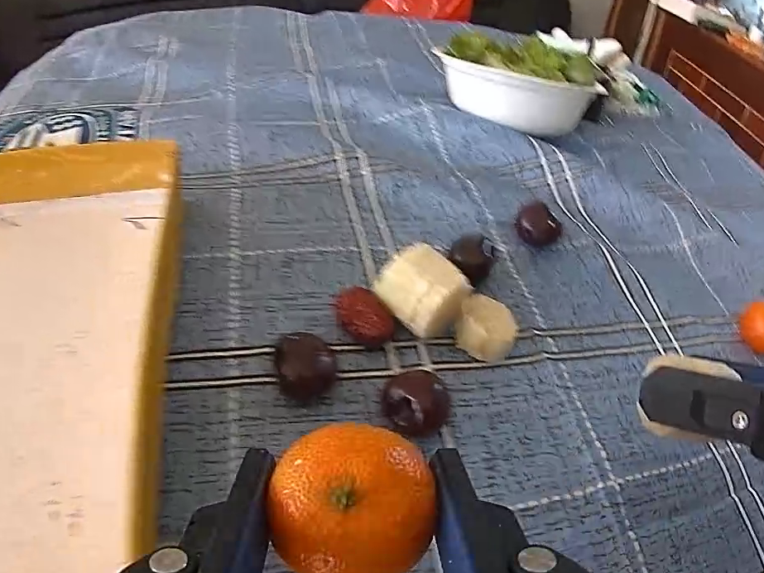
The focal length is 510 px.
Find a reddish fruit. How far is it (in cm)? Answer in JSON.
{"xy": [366, 320], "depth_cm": 22.8}
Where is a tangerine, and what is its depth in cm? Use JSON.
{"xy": [353, 506], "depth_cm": 9.5}
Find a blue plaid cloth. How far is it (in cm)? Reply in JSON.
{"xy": [329, 151], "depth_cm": 33.5}
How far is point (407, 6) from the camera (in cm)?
98.9
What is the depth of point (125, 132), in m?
0.348
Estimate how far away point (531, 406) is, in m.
0.220
